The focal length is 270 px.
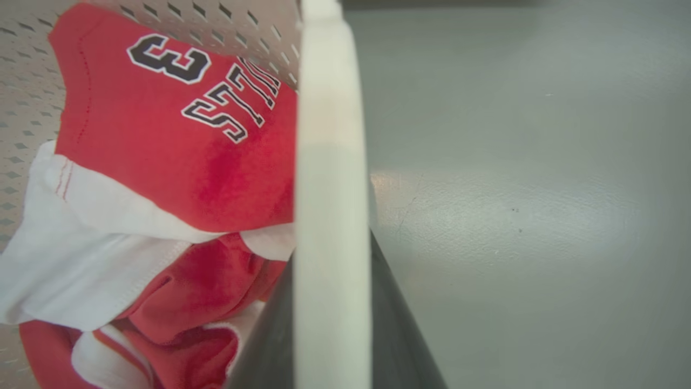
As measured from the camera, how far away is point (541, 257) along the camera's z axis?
160mm

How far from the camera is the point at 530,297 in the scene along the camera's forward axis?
0.16 metres

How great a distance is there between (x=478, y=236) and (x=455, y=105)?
85 mm

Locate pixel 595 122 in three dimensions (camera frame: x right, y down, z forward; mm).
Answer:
(150, -56, 155)

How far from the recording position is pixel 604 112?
0.503ft

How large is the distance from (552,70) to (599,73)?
27mm

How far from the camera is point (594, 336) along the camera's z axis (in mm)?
153

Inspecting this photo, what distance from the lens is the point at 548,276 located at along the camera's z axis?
0.523ft

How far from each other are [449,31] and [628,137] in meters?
0.13

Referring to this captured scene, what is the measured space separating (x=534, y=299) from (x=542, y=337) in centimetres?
2.3

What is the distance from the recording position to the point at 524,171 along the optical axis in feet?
0.54

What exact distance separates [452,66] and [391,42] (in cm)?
4.4

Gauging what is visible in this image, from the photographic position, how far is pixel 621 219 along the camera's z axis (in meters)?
0.15

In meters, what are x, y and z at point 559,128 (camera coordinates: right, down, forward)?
(0.131, -0.053, 0.159)

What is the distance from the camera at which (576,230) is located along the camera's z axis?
157 millimetres

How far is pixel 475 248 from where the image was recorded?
0.17 m

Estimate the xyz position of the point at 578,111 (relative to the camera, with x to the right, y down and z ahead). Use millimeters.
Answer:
(142, -63, 156)

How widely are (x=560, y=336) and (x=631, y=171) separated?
108mm
